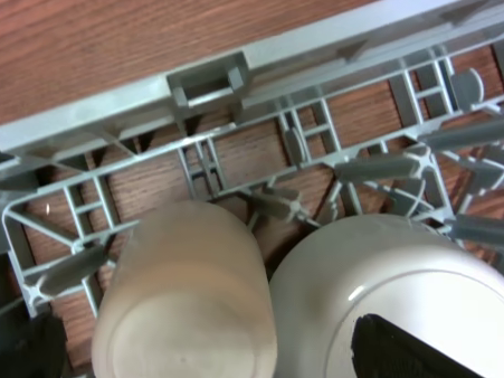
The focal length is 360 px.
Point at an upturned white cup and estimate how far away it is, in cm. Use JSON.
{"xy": [183, 313], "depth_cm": 10.6}
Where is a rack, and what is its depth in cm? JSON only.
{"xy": [78, 168], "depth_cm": 20.3}
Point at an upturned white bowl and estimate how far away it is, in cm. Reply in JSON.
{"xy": [390, 292], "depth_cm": 13.6}
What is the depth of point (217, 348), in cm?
10.9
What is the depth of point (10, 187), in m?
0.182
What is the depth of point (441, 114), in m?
0.216
